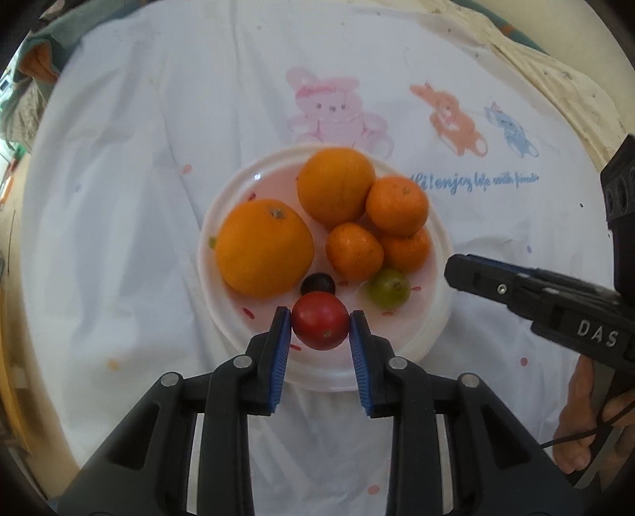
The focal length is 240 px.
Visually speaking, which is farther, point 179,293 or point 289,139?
point 289,139

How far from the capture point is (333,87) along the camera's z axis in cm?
24.8

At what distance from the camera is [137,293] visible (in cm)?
13.5

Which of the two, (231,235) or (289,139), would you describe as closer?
(231,235)

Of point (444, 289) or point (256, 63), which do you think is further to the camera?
point (256, 63)

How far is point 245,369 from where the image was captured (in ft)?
0.236

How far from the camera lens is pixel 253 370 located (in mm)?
72

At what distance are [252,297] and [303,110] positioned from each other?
0.200m

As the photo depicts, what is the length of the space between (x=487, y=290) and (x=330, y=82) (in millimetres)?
284

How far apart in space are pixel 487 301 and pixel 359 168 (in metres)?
0.173

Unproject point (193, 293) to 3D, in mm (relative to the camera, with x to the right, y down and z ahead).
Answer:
(-87, 27, 152)

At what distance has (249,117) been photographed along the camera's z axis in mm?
212

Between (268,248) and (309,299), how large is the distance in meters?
0.037

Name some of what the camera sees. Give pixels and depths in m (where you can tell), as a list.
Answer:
- red tomato (319, 326): 0.109 m
- white plate (439, 280)
- dark grape (318, 282): 0.168 m
- green grape (387, 287): 0.164 m
- pink bunny (330, 107): 0.238 m

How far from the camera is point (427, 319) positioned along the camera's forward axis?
0.550 ft

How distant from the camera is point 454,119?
265 millimetres

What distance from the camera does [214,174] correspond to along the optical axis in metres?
0.187

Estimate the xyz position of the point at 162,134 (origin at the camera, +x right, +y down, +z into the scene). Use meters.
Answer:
(-0.154, -0.118, 0.183)
